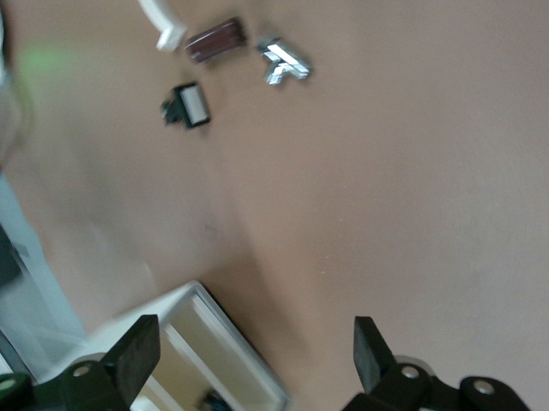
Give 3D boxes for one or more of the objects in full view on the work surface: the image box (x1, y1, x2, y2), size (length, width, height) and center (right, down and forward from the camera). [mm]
dark brown block: [185, 17, 247, 63], [64, 27, 26], [-58, -173, 352] mm

